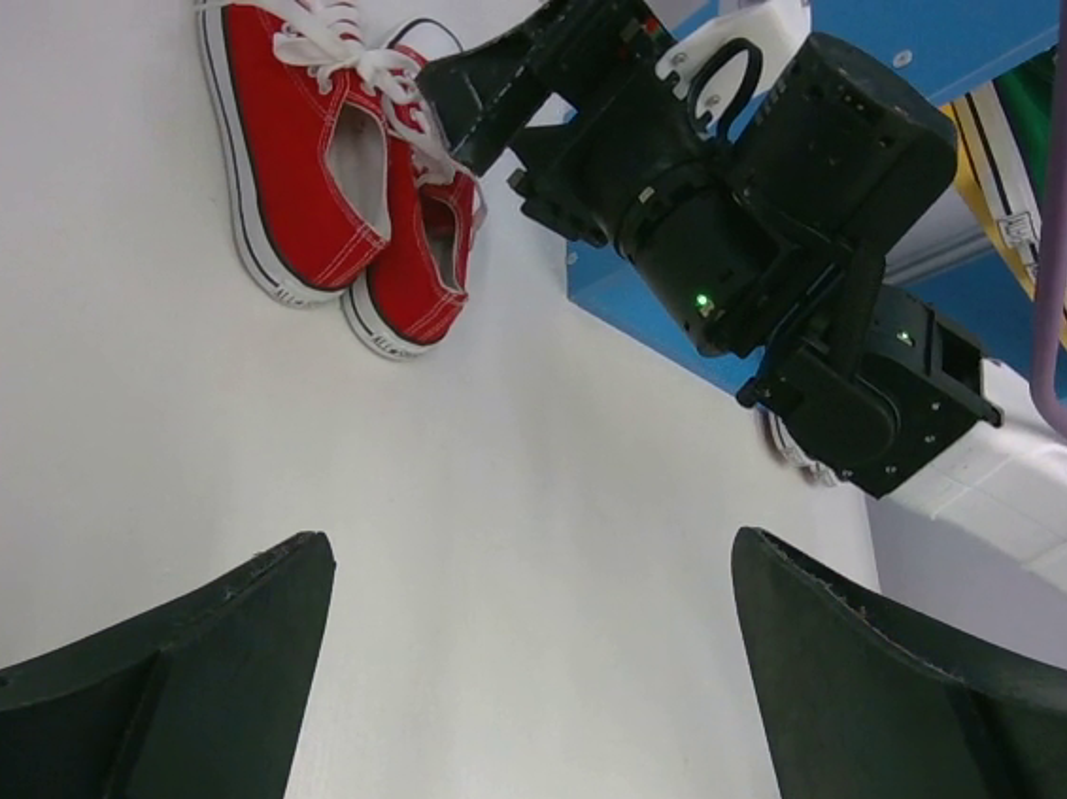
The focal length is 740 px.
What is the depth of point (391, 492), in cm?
42.0
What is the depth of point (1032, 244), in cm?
50.1
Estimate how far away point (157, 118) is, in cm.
38.2
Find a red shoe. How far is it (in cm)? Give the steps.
Position in the image: (299, 85)
Edge pixels: (225, 159), (384, 130)
Apparent size = √((384 − 225)² + (159 − 130)²) = 162 px
Real size ≈ 8.7 cm
Depth = focal length × real size ÷ apparent size = 740 × 8.7 ÷ 162 = 39.7 cm
